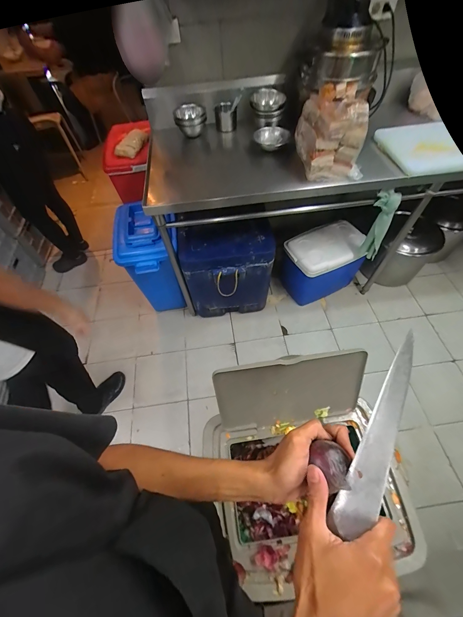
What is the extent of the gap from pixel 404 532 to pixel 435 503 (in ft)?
2.551

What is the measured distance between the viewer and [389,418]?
10.91 inches

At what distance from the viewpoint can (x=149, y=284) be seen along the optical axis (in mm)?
1556

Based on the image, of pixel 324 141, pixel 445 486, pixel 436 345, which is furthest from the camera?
pixel 436 345

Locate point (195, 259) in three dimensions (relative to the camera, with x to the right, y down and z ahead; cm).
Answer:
(-17.2, -23.2, 122.1)

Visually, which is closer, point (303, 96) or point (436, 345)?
point (303, 96)

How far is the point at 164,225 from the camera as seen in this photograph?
106.5 cm

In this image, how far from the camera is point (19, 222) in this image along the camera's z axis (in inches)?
70.77

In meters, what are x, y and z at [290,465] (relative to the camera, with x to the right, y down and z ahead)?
(0.067, 0.178, 0.291)

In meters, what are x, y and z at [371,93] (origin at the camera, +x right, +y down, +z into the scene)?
(0.597, -0.925, 1.124)

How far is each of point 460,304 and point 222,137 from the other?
5.490 feet

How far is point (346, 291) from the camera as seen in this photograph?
5.480 feet

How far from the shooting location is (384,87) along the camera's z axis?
45.25 inches

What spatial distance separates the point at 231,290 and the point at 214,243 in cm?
25.5

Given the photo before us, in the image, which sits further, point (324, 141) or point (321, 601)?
point (324, 141)

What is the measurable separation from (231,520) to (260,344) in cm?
100.0

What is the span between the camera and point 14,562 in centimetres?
15.5

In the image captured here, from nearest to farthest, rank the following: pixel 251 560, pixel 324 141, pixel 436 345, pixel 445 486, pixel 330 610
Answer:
pixel 330 610 → pixel 251 560 → pixel 324 141 → pixel 445 486 → pixel 436 345

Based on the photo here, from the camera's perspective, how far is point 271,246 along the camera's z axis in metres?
1.195

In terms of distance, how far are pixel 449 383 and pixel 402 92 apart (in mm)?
1502

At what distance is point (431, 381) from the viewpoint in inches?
53.67

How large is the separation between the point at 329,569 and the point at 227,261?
43.35 inches
